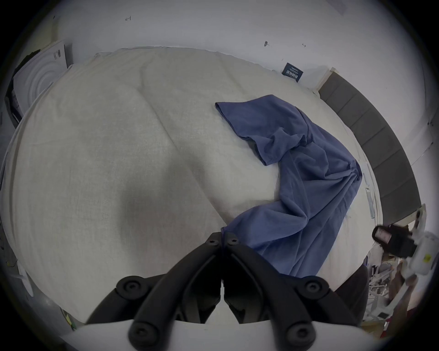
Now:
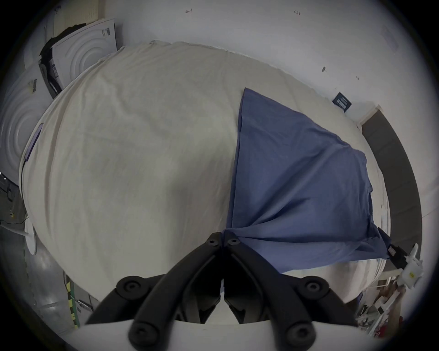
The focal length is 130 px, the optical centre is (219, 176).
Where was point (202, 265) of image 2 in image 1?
on the gripper
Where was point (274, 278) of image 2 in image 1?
on the gripper
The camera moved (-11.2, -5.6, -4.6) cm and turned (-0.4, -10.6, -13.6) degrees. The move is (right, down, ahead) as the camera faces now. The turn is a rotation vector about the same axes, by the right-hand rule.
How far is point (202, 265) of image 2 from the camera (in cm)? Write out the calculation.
Same point in image 1: it moves with the camera, so can't triangulate
Depth: about 6.4 cm
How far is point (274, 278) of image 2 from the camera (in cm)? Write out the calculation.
Same point in image 1: it moves with the camera, so can't triangulate
Depth: about 4.7 cm
